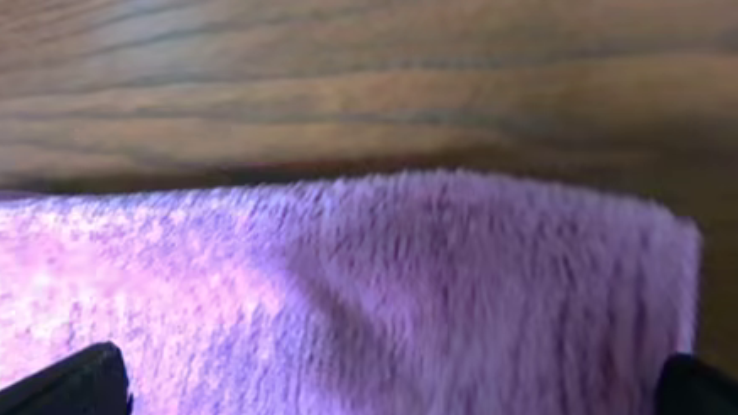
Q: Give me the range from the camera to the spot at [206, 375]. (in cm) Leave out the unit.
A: 14.4
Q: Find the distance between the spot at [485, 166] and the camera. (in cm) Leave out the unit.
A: 12.6
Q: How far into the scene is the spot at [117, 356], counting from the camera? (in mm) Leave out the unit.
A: 92
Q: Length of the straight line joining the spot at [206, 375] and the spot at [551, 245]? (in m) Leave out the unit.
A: 0.094
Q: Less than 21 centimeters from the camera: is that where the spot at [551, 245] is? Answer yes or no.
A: Yes.
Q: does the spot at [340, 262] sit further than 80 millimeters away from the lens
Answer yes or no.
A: Yes.
